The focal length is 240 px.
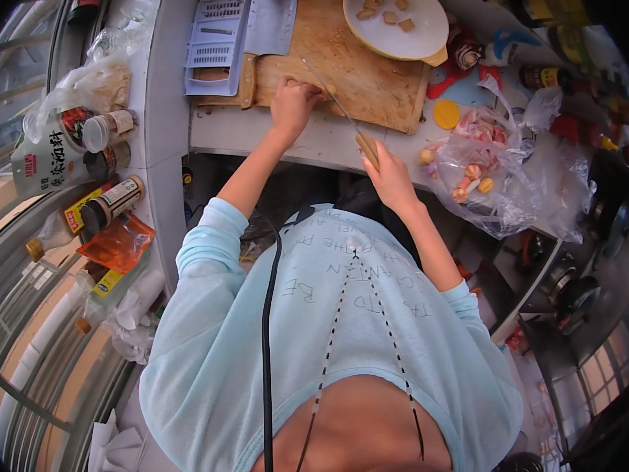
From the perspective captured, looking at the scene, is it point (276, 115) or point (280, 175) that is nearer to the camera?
point (276, 115)

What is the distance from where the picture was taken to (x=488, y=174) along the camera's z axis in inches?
18.19

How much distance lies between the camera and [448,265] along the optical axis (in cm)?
33.7

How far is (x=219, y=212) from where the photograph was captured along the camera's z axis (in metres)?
0.298

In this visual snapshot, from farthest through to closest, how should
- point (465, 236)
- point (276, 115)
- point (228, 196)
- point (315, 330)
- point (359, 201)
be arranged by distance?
point (465, 236) > point (359, 201) > point (276, 115) > point (228, 196) > point (315, 330)

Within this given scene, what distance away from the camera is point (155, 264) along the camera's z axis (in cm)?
45.0

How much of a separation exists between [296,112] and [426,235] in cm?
28.1

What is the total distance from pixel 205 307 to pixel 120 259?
0.335m

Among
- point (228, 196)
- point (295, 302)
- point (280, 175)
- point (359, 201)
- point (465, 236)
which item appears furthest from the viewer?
point (465, 236)

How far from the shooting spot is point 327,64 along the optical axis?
0.372m

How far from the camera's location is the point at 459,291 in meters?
0.323

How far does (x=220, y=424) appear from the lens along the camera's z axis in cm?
12.0

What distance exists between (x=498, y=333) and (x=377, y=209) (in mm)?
926

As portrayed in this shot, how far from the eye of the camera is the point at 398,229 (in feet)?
1.547

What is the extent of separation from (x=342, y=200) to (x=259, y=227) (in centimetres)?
60.6

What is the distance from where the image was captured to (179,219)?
0.507m

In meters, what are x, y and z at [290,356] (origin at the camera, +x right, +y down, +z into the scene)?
(-0.019, 0.099, 0.179)

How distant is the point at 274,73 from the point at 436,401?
0.537 metres

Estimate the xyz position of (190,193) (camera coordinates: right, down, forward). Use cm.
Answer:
(-44.0, -15.5, 77.3)

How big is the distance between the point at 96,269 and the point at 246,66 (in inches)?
19.22

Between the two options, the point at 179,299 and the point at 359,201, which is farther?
the point at 359,201

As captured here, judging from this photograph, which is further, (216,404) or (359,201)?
(359,201)

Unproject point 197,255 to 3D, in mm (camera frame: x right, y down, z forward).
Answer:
(-134, 22, 255)
